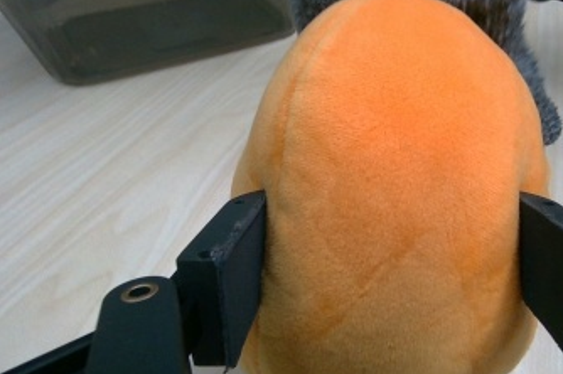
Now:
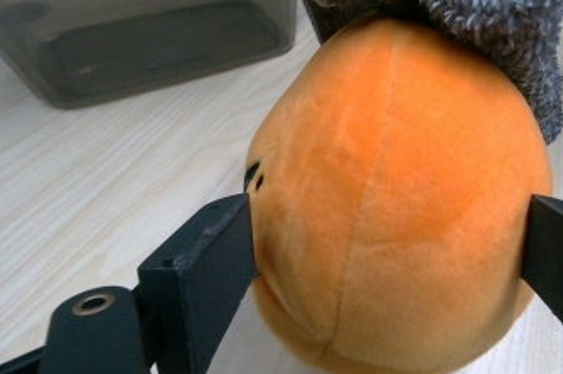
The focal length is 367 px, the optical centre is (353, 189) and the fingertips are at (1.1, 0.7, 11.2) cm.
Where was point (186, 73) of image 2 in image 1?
[193, 53]
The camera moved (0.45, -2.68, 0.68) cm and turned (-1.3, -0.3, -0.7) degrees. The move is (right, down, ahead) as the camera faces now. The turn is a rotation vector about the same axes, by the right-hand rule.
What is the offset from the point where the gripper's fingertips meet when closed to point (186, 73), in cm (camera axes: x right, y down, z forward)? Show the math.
Same point in image 1: (193, 53)
Lens distortion: small
With the camera's turn undone = (193, 53) rotated by (1.3, 0.3, 0.7) degrees = (196, 42)
Disparity in y = 42 - 73 = -31 px
Pixels from centre = 42 - 189 = -147 px
Depth = (focal length * move down - pixels from centre * move ahead) / disparity = (367 * (-2.68) - (-147) * 0.68) / (-31) = (-983.56 - (-99.96)) / (-31) = -883.6 / (-31) = 28.5 cm
Right of the camera: about -13.2 cm
Down from the camera: about -9.1 cm
Offset = (right, down, depth) - fingertips = (-13.2, -9.1, 28.5) - (1.1, 0.7, 11.2) = (-14.3, -9.8, 17.3) cm
Is that point where the fingertips would close? no
